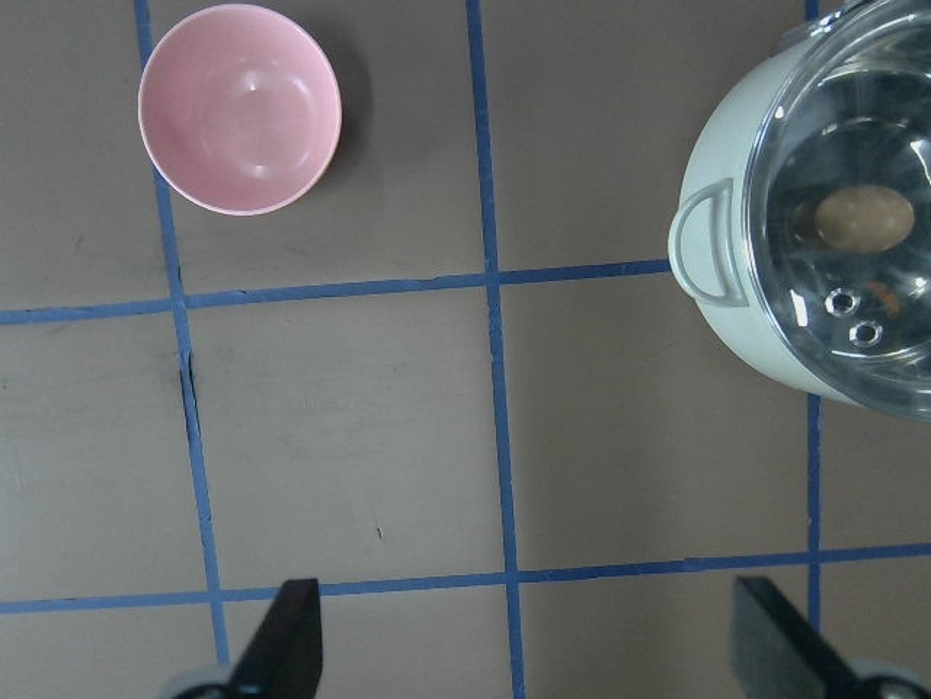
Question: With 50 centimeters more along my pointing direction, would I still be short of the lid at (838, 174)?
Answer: No.

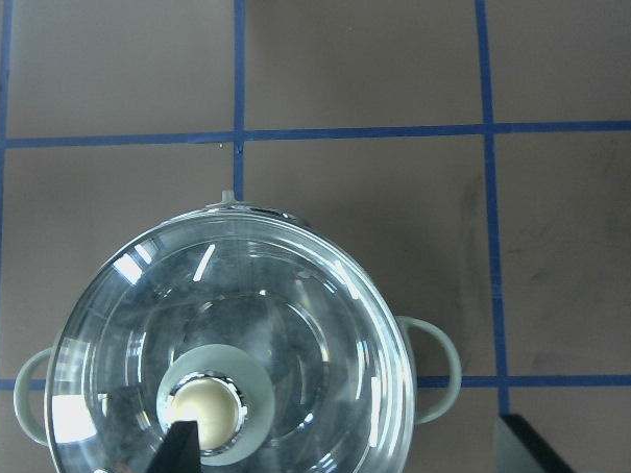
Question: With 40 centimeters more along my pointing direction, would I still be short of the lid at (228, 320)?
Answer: No.

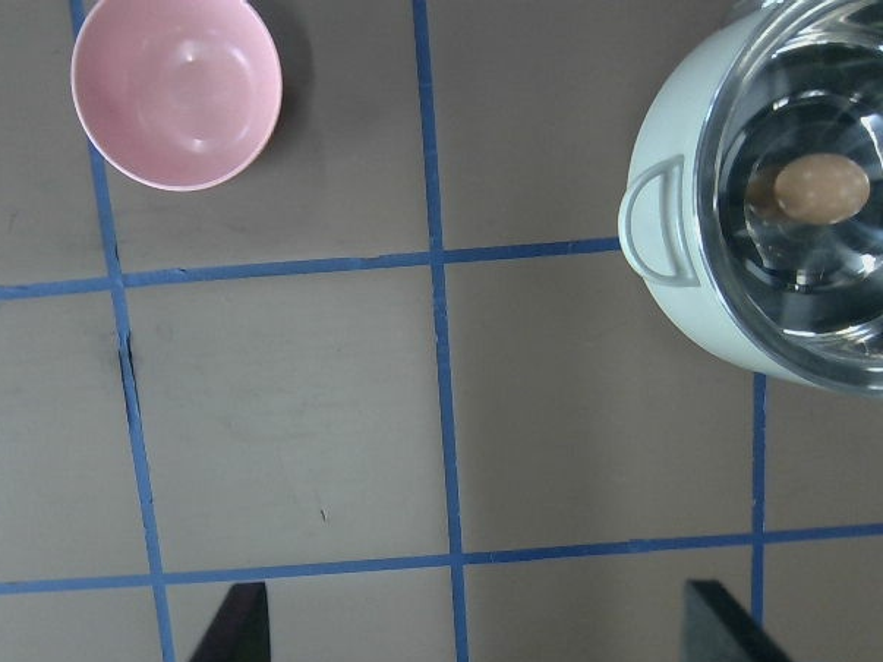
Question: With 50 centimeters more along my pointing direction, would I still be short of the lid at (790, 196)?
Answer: No.

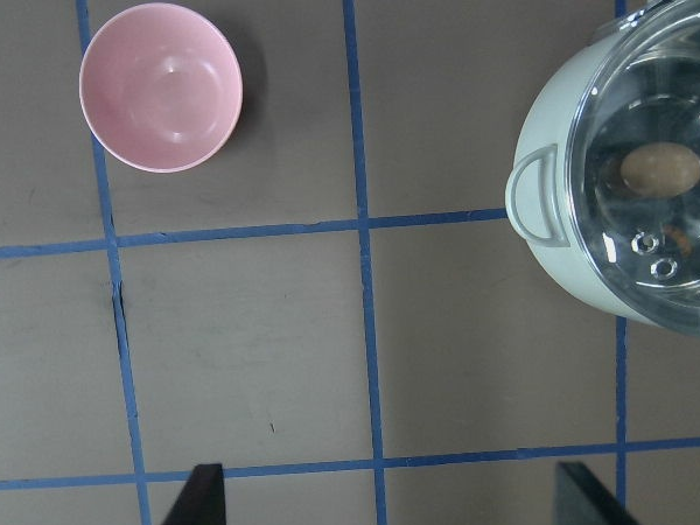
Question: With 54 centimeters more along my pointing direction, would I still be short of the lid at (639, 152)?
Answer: No.

